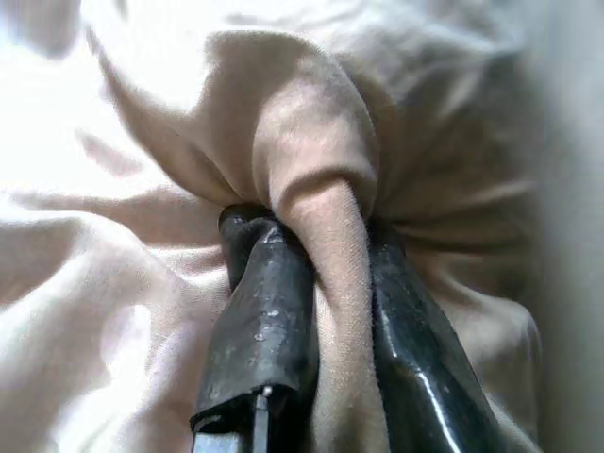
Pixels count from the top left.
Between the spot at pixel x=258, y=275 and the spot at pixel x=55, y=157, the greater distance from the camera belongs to the spot at pixel x=55, y=157.
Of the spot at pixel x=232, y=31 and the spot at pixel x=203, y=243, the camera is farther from the spot at pixel x=203, y=243.
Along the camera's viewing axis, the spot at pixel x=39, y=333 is 3.2 in out.
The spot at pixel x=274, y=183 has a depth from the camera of 2.8 in.
